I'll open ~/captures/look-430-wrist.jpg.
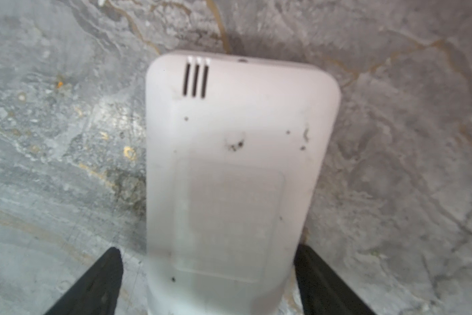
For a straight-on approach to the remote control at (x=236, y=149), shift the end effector 0.9 cm to the right and 5.3 cm up.
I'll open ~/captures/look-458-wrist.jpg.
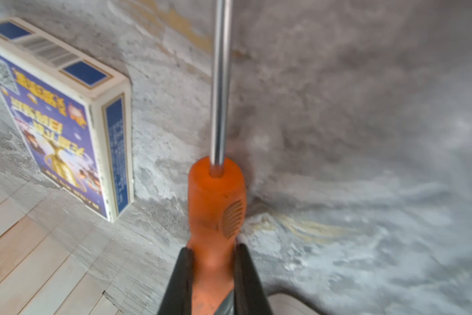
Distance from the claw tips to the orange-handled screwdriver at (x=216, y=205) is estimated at 3.7 cm.
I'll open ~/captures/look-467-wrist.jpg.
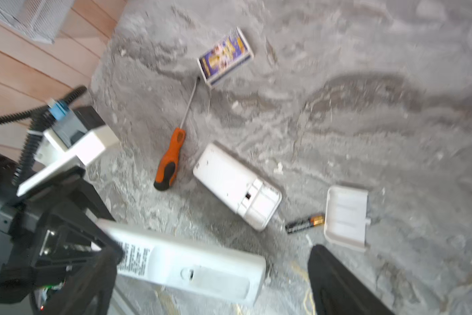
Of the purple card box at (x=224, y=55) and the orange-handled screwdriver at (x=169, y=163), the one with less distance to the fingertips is the orange-handled screwdriver.
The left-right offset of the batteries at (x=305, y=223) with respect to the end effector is 11.1 cm to the right.
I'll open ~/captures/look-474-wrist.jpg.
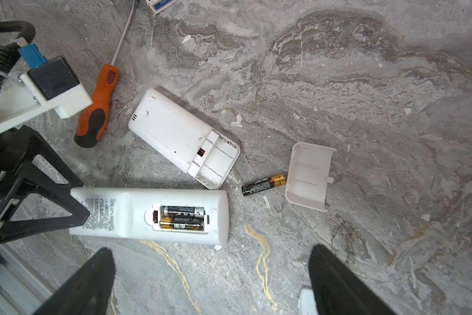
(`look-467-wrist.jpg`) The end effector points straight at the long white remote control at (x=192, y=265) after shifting 1.5 cm to the left and 11.9 cm down.
